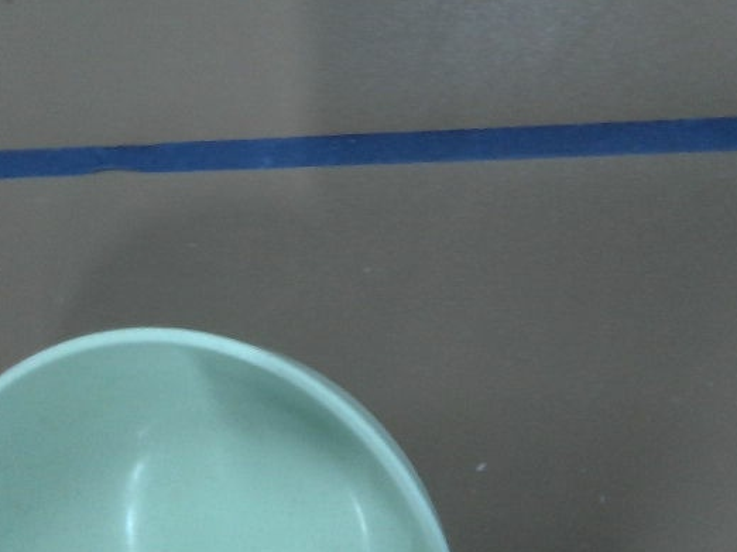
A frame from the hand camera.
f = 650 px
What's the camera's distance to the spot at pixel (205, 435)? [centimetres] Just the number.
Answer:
18.8
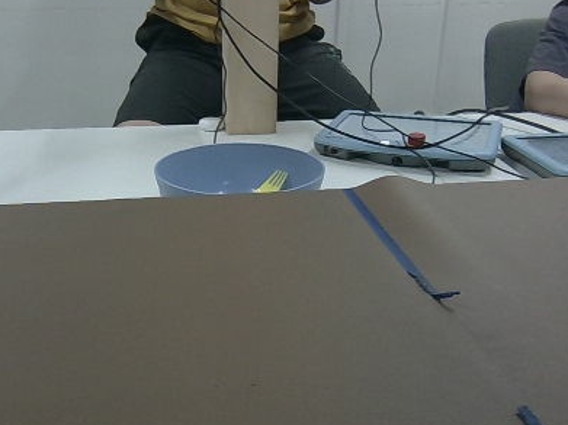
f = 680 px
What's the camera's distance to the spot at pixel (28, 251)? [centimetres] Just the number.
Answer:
54.8
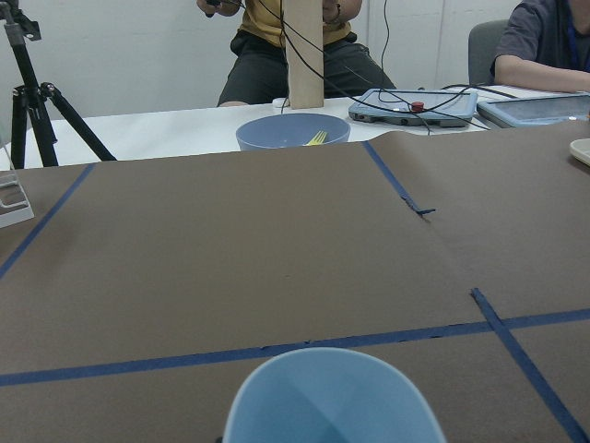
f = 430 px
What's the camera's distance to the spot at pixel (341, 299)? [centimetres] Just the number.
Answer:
33.7
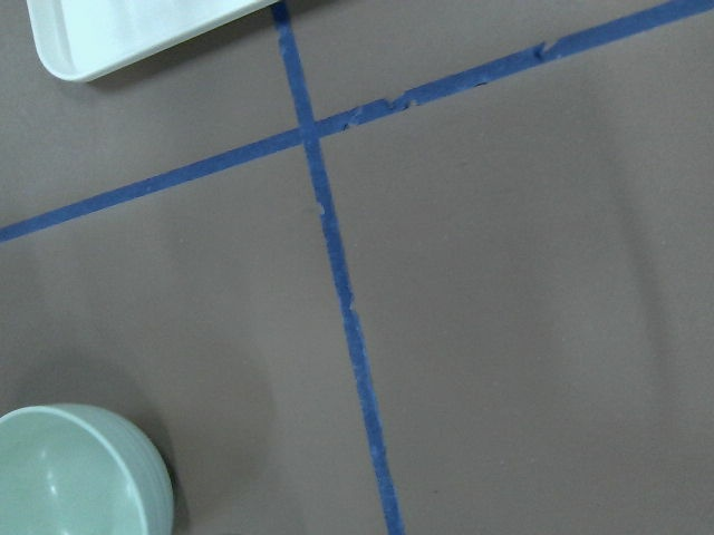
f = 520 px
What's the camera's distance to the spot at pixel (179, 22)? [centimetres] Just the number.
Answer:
31.9
